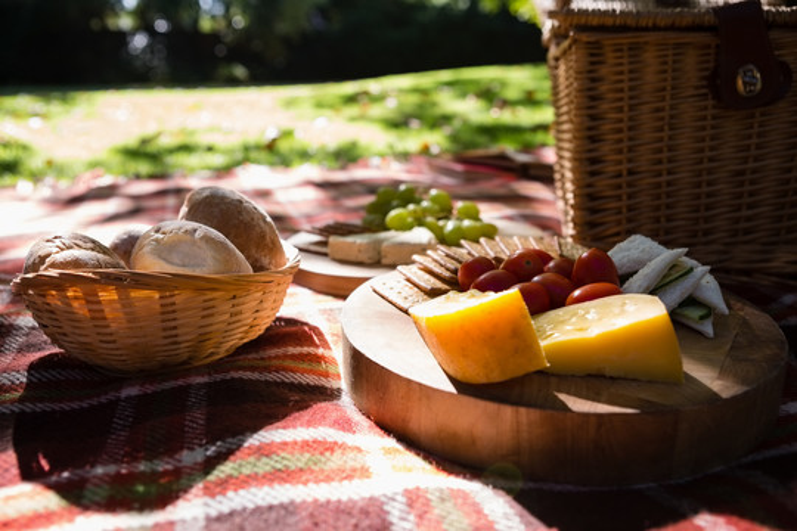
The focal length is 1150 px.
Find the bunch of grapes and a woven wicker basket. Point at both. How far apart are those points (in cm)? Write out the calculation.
Bunch of grapes: at (427, 214), depth ≈ 128.6 cm
Woven wicker basket: at (154, 314), depth ≈ 84.7 cm
Difference in the image plane ≈ 23.2 cm
Depth difference = 128.6 - 84.7 = 43.9 cm
Straight-line distance = sqrt(difference in the image plane^2 + depth difference^2) = sqrt(23.2^2 + 43.9^2) = 49.7 cm
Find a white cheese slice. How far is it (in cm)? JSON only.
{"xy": [359, 247], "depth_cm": 115.8}
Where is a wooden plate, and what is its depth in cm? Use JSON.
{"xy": [571, 406], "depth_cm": 75.0}
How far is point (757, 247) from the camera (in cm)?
111.2
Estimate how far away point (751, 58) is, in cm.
103.3
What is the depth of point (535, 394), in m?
0.769
